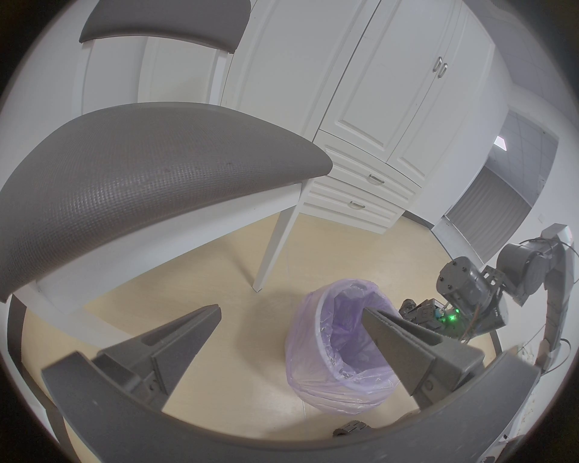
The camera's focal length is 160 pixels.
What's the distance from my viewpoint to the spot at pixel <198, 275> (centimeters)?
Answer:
44.5 cm
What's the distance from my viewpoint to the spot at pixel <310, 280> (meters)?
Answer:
0.588 m
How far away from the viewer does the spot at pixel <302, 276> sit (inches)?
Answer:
23.2 in
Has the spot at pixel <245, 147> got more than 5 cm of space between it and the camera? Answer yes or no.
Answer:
yes
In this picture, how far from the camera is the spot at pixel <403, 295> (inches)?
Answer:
27.4 in
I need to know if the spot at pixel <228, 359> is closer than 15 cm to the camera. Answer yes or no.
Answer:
no
